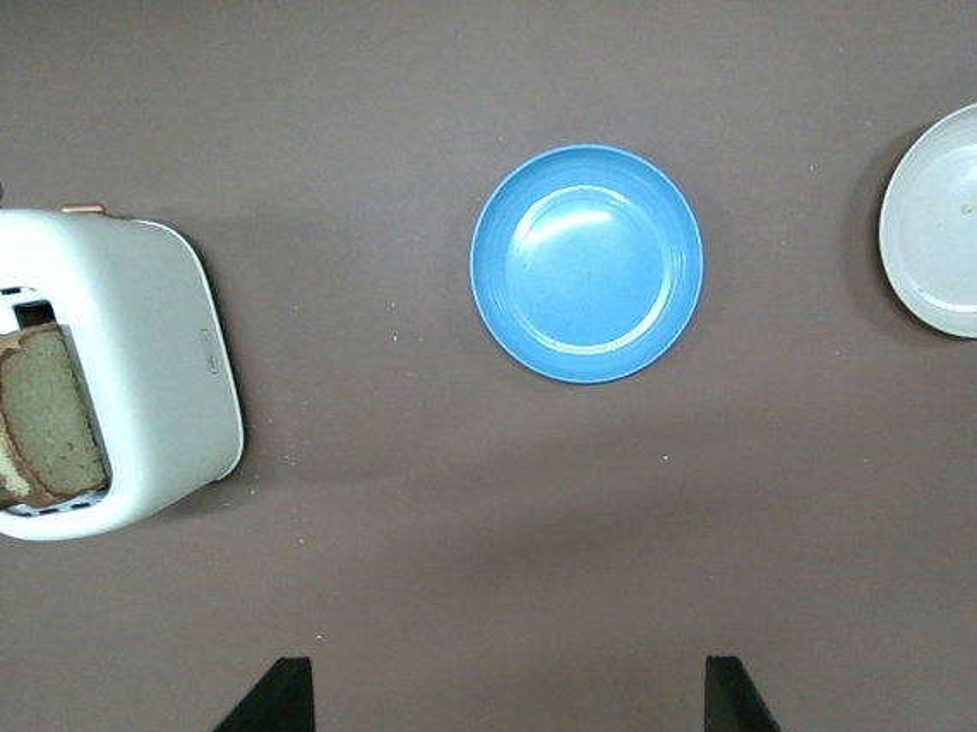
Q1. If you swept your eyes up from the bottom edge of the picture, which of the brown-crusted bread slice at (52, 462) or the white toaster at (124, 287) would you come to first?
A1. the brown-crusted bread slice

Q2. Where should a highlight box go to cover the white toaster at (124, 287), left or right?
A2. left

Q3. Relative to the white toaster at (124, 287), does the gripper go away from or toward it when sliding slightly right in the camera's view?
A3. away from

